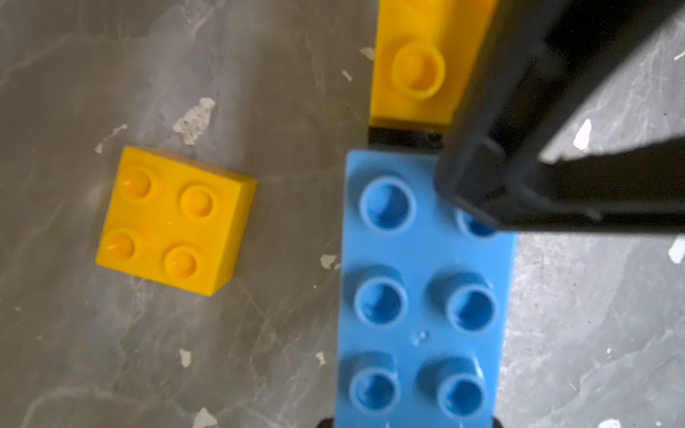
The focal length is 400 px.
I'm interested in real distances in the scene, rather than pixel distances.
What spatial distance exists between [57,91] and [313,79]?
0.08 meters

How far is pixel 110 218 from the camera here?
11.7 cm

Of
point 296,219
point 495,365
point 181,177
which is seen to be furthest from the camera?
point 296,219

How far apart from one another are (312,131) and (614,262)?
0.11m

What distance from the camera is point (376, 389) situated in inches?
3.05

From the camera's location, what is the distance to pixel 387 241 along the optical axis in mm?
73

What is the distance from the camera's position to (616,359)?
0.14m

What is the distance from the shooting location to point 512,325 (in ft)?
0.45

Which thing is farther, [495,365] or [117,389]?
[117,389]

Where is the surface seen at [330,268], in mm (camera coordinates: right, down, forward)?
(-3, 17, 136)

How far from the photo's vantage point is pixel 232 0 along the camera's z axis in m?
0.13

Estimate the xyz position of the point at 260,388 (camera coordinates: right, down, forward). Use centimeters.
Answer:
(-2.6, 5.5, 14.1)

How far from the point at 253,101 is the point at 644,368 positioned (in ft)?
0.54

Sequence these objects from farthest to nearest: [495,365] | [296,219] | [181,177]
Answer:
1. [296,219]
2. [181,177]
3. [495,365]

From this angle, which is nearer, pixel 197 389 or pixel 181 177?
pixel 181 177

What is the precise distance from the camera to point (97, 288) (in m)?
0.14

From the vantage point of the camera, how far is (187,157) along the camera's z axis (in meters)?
0.13

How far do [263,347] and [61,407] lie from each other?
0.216 feet

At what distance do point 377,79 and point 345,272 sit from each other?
34 mm

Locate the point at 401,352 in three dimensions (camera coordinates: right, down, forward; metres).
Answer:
(0.012, 0.025, 0.076)

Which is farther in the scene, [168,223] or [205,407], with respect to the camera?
[205,407]

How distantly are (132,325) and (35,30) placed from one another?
0.287 feet

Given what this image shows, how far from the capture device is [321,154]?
0.436ft
